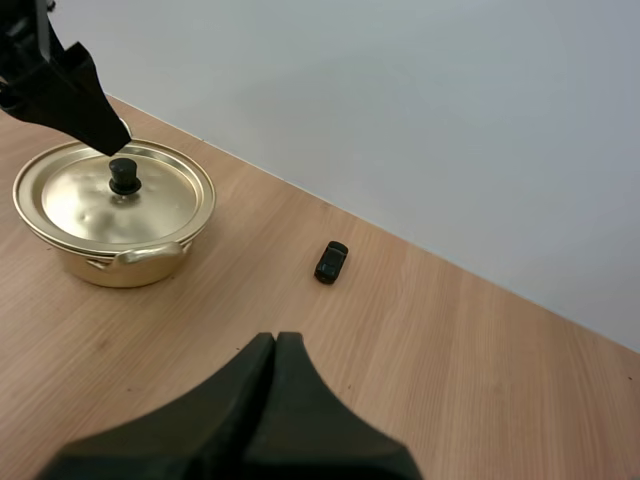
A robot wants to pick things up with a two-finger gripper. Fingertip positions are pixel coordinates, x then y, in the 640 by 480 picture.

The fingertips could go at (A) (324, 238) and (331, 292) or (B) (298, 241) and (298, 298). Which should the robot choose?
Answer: A

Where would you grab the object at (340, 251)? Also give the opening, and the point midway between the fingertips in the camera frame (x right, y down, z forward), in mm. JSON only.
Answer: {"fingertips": [[312, 256], [348, 273]], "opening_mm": 48, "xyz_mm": [10, 25, 472]}

